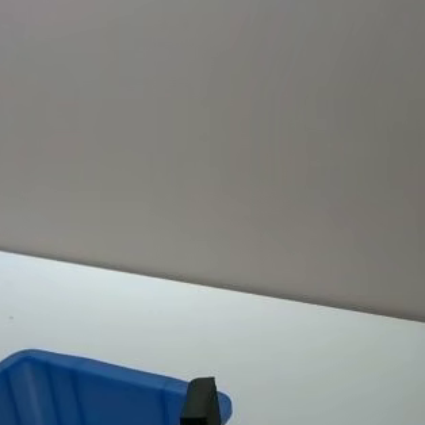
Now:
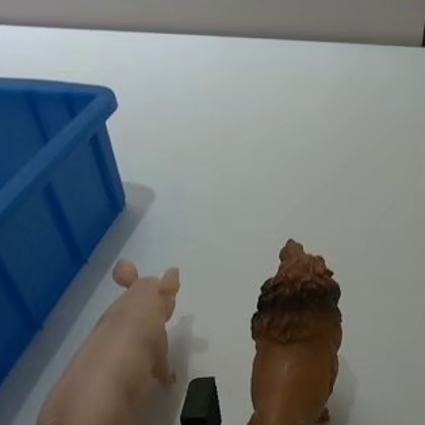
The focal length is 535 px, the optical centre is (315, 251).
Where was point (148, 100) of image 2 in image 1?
[247, 367]
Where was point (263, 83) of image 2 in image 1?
[348, 359]
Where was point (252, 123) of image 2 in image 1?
[336, 404]
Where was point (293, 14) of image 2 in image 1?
[378, 292]
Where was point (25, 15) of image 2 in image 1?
[153, 268]
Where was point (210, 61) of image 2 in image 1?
[303, 330]
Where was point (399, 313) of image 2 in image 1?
out of view
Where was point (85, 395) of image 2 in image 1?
out of view
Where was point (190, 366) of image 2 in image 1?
out of view
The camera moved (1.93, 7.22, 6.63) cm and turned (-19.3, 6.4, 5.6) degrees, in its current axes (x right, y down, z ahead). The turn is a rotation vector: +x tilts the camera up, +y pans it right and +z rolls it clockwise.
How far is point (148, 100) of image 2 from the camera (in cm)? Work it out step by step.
In image 1: (247, 367)
Lens distortion: small
With the camera's turn undone = (247, 367) rotated by (19.3, -6.4, -5.6) degrees = (189, 194)
Parallax in y = 194 - 100 = 94 px
Pixels from centre = 194 - 251 = -57 px
Depth = (focal length · move down - pixels from centre · move ahead) / parallax = (535 · 7.22 - (-57) · 6.63) / 94 = (3862.7 - (-377.91)) / 94 = 4240.61 / 94 = 45.1 cm
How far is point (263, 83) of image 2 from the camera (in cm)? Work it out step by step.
In image 1: (348, 359)
Lens distortion: small
With the camera's turn undone = (348, 359) rotated by (19.3, -6.4, -5.6) degrees = (289, 176)
Parallax in y = 176 - 83 = 93 px
Pixels from centre = 176 - 251 = -75 px
Depth = (focal length · move down - pixels from centre · move ahead) / parallax = (535 · 7.22 - (-75) · 6.63) / 93 = (3862.7 - (-497.25)) / 93 = 4359.95 / 93 = 46.9 cm
